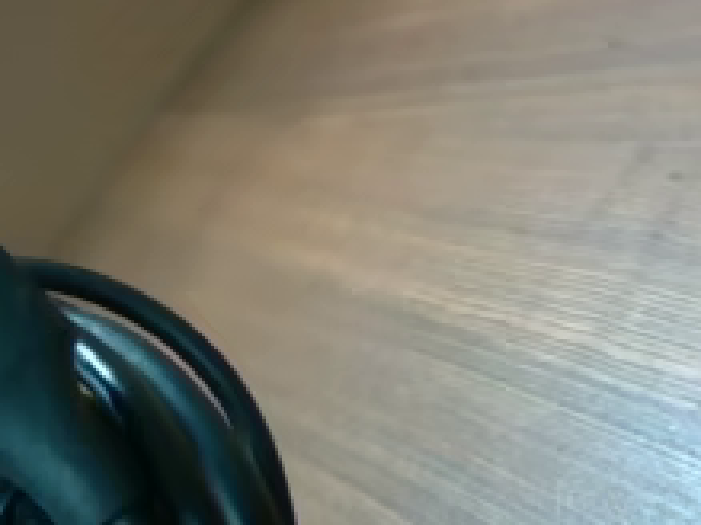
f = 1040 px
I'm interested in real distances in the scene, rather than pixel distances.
Measured point to point, the point at (580, 270) and the point at (353, 75) are 0.318 metres apart.
The camera sees the point at (587, 404) at a depth of 0.371 metres.
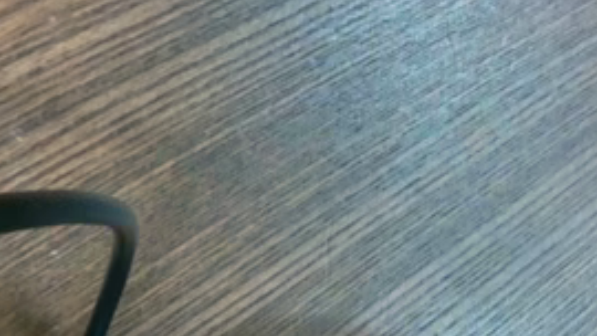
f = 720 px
Measured point to point, the point at (149, 80) and the point at (326, 9) are 0.041 metres apart.
The camera sees the point at (191, 295) at a depth of 0.135 metres.
